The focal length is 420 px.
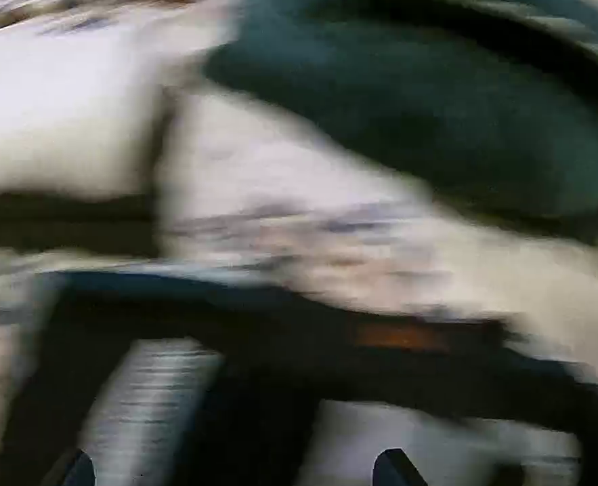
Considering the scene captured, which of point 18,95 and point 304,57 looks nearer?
point 18,95

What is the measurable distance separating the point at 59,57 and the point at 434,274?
0.373m

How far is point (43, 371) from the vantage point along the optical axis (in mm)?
215

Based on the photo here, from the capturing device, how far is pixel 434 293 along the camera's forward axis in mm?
348

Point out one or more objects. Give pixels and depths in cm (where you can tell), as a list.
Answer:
- dark teal blanket (465, 95): 34.5 cm
- small orange-brown tag (404, 337): 30.1 cm
- dark striped garment (248, 421)

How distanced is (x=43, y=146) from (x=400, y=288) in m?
0.292

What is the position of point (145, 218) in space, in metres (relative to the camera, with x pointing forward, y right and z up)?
(0.297, -0.113, 0.021)

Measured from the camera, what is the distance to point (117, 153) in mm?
258

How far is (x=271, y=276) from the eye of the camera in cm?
31.4

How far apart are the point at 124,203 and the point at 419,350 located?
0.793 ft

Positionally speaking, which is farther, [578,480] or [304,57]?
[304,57]

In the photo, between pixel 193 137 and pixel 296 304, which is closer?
pixel 296 304

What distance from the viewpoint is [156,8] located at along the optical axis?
607 millimetres

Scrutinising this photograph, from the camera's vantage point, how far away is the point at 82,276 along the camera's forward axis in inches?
10.40

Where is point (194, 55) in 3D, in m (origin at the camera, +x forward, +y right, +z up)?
(0.506, -0.127, 0.258)

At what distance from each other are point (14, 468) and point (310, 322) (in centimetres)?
21.9

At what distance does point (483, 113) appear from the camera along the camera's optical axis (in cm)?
34.1

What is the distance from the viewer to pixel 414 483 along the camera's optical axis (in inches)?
3.43
